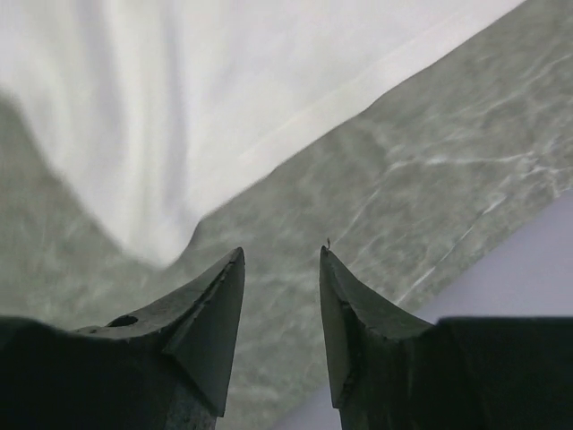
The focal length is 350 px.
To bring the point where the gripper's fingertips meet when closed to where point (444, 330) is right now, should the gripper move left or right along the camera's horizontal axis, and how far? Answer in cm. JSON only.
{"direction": "right", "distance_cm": 2.0}

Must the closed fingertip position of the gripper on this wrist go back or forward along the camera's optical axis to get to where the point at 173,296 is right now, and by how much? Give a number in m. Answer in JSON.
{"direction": "back", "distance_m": 0.055}

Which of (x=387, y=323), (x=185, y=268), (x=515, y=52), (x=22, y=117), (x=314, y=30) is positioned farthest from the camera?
(x=515, y=52)

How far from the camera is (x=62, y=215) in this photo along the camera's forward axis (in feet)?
0.804

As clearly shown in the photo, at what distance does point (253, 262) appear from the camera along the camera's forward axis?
12.24 inches

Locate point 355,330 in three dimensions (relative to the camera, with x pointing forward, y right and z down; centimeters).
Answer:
(7.0, 1.2, 2.3)

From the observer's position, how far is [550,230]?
1.353 ft

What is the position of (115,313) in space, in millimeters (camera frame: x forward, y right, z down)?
(288, -147, 82)

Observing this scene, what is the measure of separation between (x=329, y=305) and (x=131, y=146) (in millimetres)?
199

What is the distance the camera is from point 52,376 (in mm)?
38

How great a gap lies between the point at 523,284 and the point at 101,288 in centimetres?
42.2

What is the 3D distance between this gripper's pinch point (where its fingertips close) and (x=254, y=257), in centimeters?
16.4

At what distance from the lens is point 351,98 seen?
28.1 centimetres

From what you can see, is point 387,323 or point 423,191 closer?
point 387,323

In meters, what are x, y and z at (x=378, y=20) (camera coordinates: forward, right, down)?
(0.263, 0.064, -0.145)

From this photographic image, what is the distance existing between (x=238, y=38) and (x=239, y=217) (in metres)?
0.132

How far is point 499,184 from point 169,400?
0.398 meters

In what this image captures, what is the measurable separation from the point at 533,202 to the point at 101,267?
0.450m

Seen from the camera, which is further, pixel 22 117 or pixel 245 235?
pixel 245 235

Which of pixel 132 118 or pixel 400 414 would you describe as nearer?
pixel 400 414

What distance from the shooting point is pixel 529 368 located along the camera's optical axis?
0.031 m

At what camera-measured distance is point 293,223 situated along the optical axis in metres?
0.309

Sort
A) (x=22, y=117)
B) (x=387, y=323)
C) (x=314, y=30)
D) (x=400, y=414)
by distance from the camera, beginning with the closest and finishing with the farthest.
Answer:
(x=400, y=414) < (x=387, y=323) < (x=22, y=117) < (x=314, y=30)

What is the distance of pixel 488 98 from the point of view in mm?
325

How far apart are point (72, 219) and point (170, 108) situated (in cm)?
10.6

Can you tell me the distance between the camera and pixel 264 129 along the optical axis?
0.878ft

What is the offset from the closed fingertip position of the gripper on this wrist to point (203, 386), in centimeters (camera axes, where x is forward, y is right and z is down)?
(-6.5, -1.6, 2.3)
